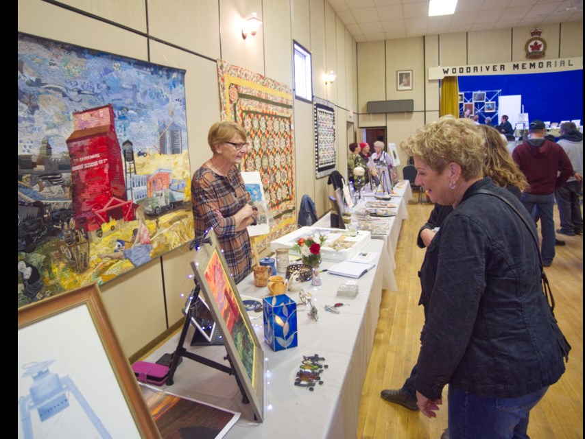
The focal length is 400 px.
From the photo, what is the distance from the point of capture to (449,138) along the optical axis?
1230 mm

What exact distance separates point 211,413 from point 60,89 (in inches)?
65.2

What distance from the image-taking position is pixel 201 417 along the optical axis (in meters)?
1.17

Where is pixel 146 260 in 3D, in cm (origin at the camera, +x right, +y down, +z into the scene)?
(-94, 26, 258)

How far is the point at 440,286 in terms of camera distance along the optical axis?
3.78 feet

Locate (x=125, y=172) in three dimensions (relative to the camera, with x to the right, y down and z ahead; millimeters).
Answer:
(-982, -276, 2358)

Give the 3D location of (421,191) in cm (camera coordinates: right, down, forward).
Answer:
(338, -73, 1036)

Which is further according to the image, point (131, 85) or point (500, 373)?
point (131, 85)

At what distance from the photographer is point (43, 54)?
1847 mm

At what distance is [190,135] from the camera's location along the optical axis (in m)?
3.08

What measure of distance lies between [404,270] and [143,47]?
3.85 metres

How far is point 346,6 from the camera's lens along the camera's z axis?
790 cm

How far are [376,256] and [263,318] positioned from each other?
47.4 inches

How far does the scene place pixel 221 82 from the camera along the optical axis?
11.7 feet

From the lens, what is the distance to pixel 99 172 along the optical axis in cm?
216

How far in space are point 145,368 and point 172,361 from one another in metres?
0.12

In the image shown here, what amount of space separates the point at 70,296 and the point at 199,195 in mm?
1657

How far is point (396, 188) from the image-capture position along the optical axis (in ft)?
23.2

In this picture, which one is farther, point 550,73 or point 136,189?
point 550,73

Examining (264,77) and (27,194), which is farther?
(264,77)

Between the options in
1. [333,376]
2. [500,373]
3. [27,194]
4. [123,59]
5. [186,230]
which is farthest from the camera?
[186,230]

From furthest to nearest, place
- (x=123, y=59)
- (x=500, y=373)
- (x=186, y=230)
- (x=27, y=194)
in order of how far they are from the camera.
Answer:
(x=186, y=230) > (x=123, y=59) > (x=27, y=194) > (x=500, y=373)

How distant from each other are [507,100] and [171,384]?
11594 millimetres
